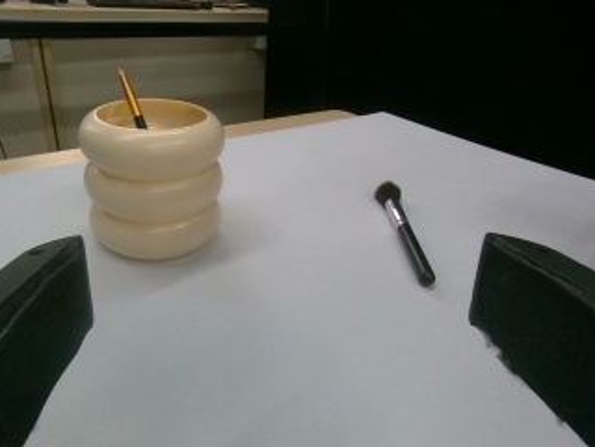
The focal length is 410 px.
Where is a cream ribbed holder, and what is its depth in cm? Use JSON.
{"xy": [153, 176], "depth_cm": 26.2}
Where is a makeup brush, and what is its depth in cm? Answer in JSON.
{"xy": [389, 192], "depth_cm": 40.2}
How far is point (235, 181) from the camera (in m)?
0.431
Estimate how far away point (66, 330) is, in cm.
7.9
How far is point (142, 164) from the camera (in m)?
0.257
